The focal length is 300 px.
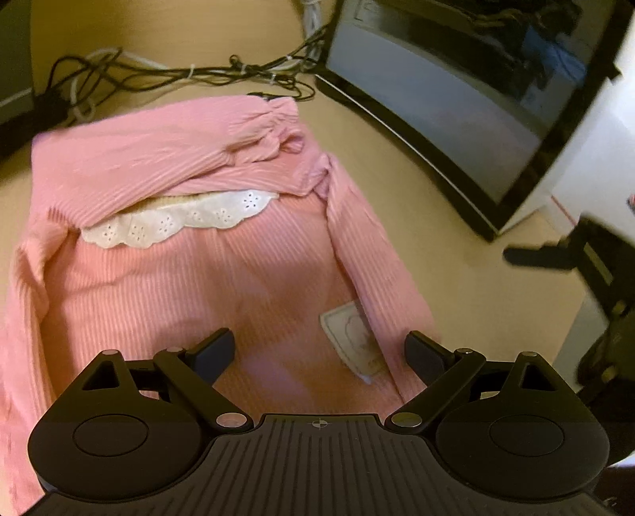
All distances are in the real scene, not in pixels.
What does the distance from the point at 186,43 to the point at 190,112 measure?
0.722 feet

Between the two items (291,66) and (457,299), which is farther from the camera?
(291,66)

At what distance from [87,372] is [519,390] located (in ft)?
0.421

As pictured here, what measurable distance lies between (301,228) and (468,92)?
0.778 ft

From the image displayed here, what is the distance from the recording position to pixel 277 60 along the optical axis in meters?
0.367

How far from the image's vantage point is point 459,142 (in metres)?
0.278

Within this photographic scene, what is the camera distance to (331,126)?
34.0cm

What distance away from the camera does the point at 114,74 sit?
24.6 centimetres

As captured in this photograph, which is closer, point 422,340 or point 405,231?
point 422,340

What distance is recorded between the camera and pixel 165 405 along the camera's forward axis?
2.40 inches

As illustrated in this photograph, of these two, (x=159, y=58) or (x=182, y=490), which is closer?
(x=182, y=490)

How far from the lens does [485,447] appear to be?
0.154ft

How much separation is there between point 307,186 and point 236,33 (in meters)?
0.316

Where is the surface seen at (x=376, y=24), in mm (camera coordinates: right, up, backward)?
(75, 313, -284)

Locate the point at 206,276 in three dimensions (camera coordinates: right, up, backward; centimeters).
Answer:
(-6.4, -0.6, -16.1)

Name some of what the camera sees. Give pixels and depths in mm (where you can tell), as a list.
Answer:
- pink ribbed garment (222, 270): 166 mm
- wooden table (468, 286): 241 mm
- white care label (353, 337): 167 mm
- white lace collar (179, 222)
- dark monitor (457, 99): 259 mm

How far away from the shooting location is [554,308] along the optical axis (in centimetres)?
25.9

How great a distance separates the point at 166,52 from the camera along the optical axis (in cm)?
28.5
